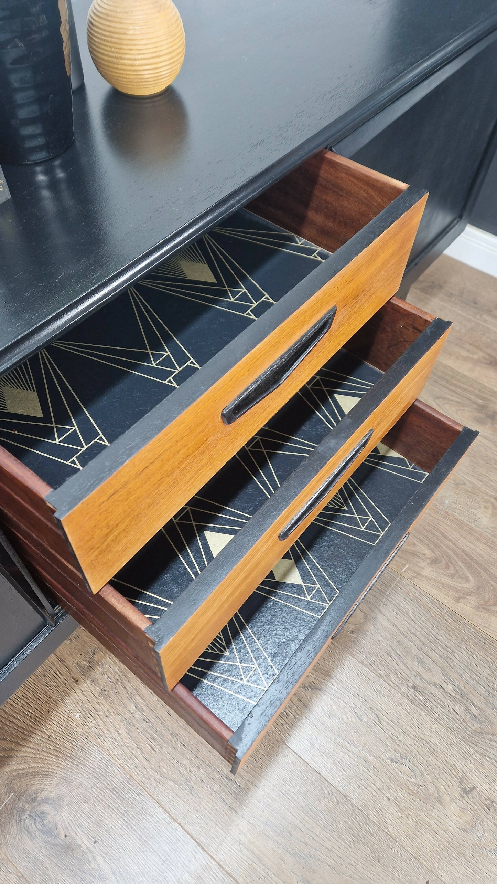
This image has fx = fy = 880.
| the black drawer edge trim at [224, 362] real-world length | 42 centimetres |
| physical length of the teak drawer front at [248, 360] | 46 centimetres |
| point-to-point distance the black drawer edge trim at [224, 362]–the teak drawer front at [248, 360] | 3 centimetres |
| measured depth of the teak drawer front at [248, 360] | 77 centimetres |
